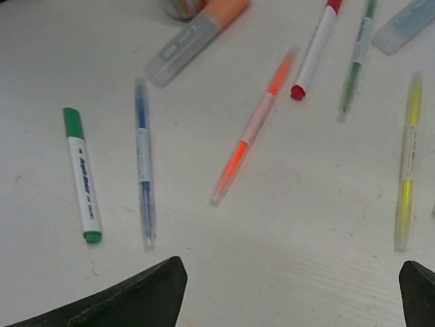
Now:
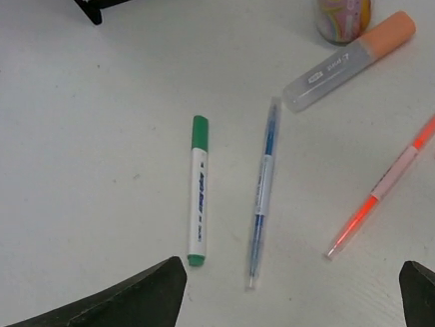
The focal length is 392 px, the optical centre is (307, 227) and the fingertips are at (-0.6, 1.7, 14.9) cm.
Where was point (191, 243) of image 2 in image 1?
[84, 222]
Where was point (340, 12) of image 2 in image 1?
out of view
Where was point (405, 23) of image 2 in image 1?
out of view
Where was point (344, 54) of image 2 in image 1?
[191, 26]
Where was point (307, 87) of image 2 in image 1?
[165, 62]
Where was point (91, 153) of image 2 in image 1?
out of view
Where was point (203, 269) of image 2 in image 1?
[101, 243]
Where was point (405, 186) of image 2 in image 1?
[269, 127]
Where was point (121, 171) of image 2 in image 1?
[0, 177]
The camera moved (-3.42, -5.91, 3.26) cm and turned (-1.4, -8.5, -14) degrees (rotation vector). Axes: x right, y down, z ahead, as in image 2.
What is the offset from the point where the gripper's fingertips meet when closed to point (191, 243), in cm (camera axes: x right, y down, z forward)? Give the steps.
In image 1: (84, 222)
Lens distortion: small
Without the rotation = (84, 222) rotated by (1.4, 8.5, 14) degrees = (163, 170)
Disparity in y = 170 - 243 = -73 px
Pixels from centre = 170 - 227 = -57 px
Depth = (focal length * move down - pixels from centre * move ahead) / disparity = (392 * (-5.91) - (-57) * 3.26) / (-73) = (-2316.72 - (-185.82)) / (-73) = -2130.9 / (-73) = 29.2 cm
Right of the camera = (x - centre x) * depth / focal length = (191 - 307) * 29.2 / 392 = -8.6 cm
Down from the camera = (y - centre y) * depth / focal length = (243 - 227) * 29.2 / 392 = 1.2 cm
Offset = (right, down, depth) - fingertips = (-8.6, 1.2, 29.2) - (-0.6, 1.7, 14.9) = (-8.0, -0.5, 14.3) cm
Is that point where the fingertips would close? no
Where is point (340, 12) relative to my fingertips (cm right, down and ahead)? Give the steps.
In image 1: out of view, so can't triangulate
Depth by eye: about 29.6 cm
Right of the camera = (x - centre x) * depth / focal length = (340 - 307) * 29.6 / 392 = 2.5 cm
Down from the camera = (y - centre y) * depth / focal length = (12 - 227) * 29.6 / 392 = -16.2 cm
Offset = (right, down, depth) - fingertips = (2.5, -16.2, 29.6) - (-0.6, 1.7, 14.9) = (3.1, -17.9, 14.7) cm
Is that point where the fingertips would close? no
